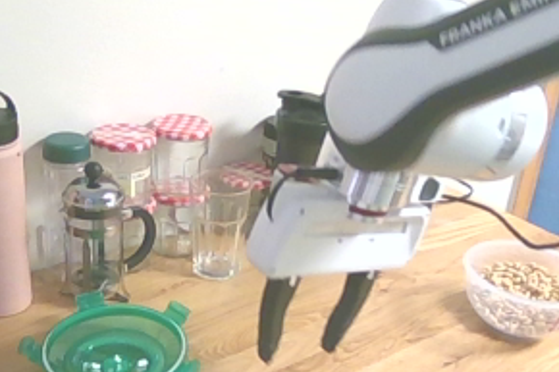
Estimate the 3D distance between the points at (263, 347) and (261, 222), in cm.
14.0
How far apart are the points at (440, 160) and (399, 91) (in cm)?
6.4
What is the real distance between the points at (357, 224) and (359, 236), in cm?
1.2
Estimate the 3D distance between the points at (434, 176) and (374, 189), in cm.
9.9
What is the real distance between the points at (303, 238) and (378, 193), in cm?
7.3
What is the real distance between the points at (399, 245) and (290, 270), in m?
0.136
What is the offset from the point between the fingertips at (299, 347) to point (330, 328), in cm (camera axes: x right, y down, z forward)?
3.3, -1.6, 2.3
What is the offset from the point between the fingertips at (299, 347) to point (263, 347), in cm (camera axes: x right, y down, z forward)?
-3.7, -0.5, -2.9
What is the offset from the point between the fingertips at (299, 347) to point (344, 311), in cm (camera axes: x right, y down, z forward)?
4.5, -3.5, 0.8
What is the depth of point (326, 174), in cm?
64.8
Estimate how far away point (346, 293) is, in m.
0.751
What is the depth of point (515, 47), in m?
0.439
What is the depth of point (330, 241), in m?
0.669
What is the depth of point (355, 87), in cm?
50.9
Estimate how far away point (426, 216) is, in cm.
72.2
